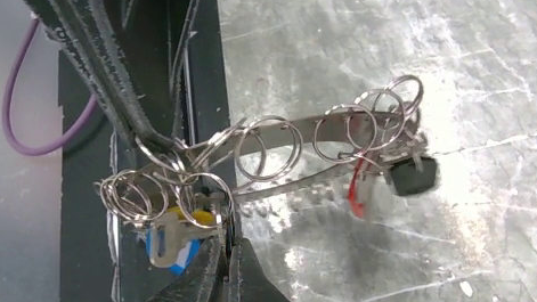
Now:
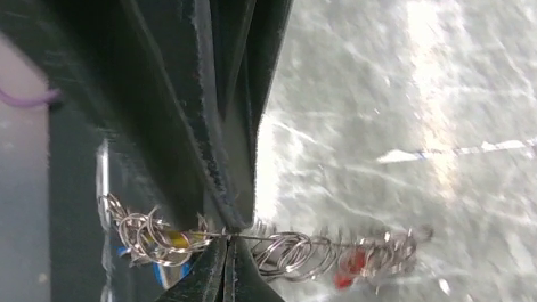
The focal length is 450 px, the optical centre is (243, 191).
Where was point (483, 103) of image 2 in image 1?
[481, 103]
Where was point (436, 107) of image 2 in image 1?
[434, 112]
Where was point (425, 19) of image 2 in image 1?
[413, 35]
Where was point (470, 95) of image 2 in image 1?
[466, 97]
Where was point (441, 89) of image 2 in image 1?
[437, 95]
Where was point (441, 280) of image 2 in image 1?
[463, 283]
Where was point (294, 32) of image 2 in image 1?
[291, 61]
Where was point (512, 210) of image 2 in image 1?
[527, 202]
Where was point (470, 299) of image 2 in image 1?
[496, 299]
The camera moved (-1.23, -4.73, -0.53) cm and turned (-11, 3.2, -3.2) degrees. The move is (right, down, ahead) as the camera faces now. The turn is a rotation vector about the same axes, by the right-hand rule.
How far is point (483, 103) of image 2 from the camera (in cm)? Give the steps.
Same point in image 1: (481, 103)
Lens distortion: small
Corrected for the turn = (481, 103) rotated by (11, -3.2, 3.2) degrees = (469, 26)
Disparity in y = 26 - 103 = -77 px
Pixels from centre = 26 - 191 = -165 px
Depth = (focal length × move down - pixels from centre × move ahead) / disparity = (450 × (-4.73) - (-165) × (-0.53)) / (-77) = (-2128.5 - 87.45) / (-77) = -2215.95 / (-77) = 28.8 cm
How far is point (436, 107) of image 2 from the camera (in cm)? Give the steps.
Same point in image 1: (434, 112)
Lens distortion: small
Corrected for the turn = (434, 112) rotated by (11, -3.2, 3.2) degrees = (421, 32)
Disparity in y = 32 - 107 = -75 px
Pixels from centre = 32 - 191 = -159 px
Depth = (focal length × move down - pixels from centre × move ahead) / disparity = (450 × (-4.73) - (-159) × (-0.53)) / (-75) = (-2128.5 - 84.27) / (-75) = -2212.77 / (-75) = 29.5 cm
